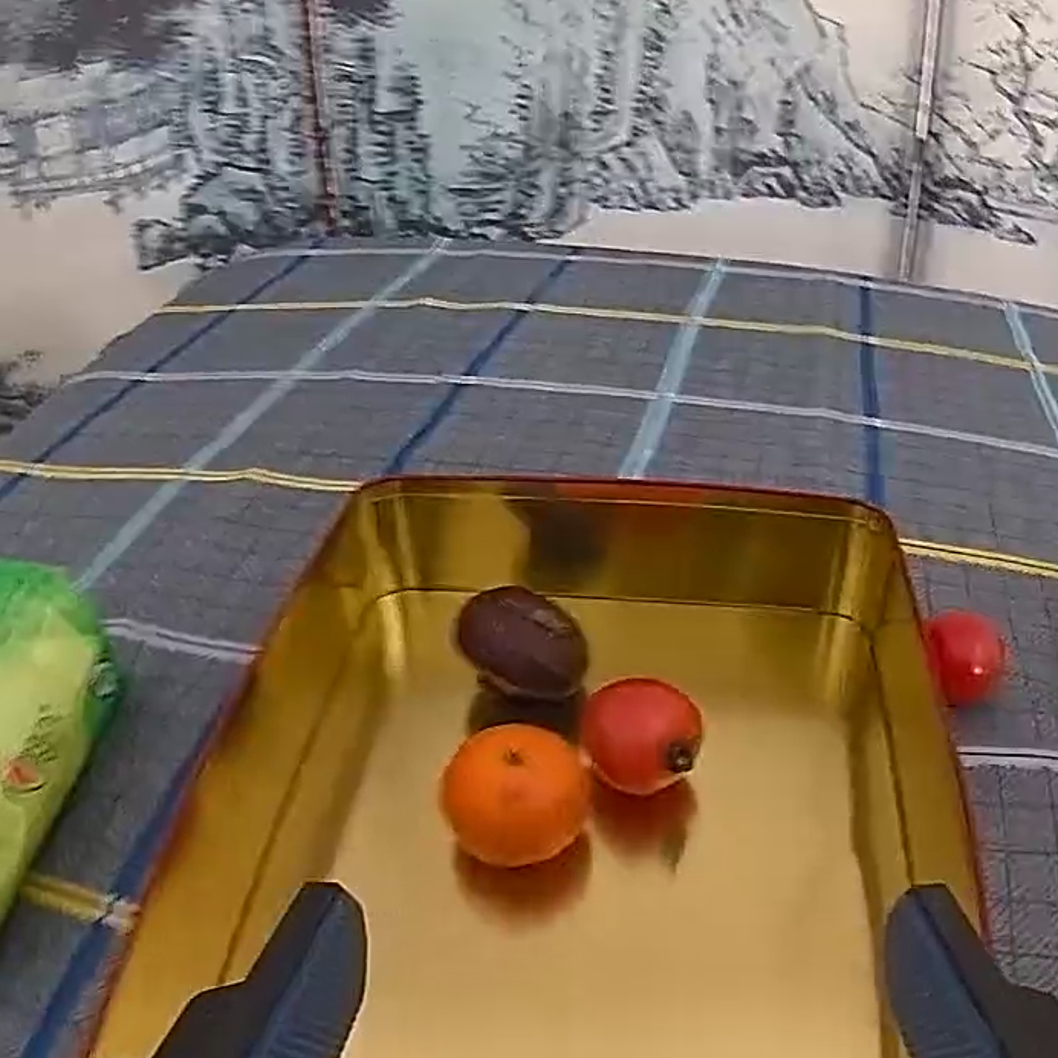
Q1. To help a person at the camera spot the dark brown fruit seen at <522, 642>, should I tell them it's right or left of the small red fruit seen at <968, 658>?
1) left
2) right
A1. 1) left

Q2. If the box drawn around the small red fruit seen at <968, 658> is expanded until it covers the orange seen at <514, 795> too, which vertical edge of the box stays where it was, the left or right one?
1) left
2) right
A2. 2) right

